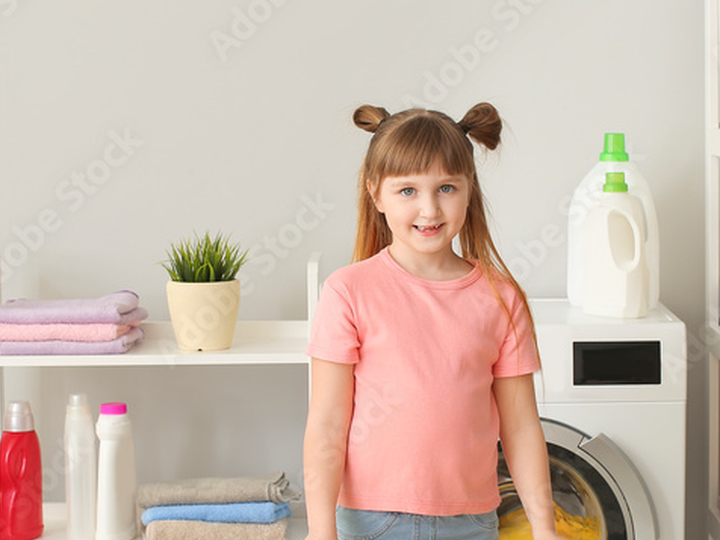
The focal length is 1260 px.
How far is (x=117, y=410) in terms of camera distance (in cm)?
227

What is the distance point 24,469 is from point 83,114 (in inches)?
27.9

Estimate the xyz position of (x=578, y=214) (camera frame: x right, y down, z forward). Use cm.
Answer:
(40, -10, 233)

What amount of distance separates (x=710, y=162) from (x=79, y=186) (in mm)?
1242

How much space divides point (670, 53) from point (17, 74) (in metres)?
1.29

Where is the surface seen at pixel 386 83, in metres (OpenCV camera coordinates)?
(0.05, -0.37, 2.50)

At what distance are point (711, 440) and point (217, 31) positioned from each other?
126 centimetres

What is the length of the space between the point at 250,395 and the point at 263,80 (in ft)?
2.07

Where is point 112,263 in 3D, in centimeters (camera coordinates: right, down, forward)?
(-50, -1, 254)

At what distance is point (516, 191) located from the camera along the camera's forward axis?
2.52 m

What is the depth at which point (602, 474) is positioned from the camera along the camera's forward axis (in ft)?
7.23

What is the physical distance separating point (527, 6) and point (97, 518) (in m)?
1.27

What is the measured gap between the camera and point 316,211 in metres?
2.52

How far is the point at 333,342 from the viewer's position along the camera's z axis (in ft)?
5.32

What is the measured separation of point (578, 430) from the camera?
7.23 ft

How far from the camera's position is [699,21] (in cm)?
249

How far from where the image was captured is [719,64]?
2.40 meters

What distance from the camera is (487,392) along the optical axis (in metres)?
1.66
